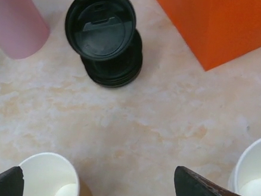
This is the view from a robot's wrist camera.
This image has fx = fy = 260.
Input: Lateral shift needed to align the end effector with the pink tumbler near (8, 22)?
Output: left 15.9 centimetres
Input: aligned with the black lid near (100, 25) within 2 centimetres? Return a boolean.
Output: false
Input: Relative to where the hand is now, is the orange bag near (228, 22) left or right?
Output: right
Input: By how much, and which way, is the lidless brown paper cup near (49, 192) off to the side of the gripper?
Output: left 7.1 centimetres
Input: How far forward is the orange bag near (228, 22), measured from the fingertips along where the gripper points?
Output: 21.5 centimetres
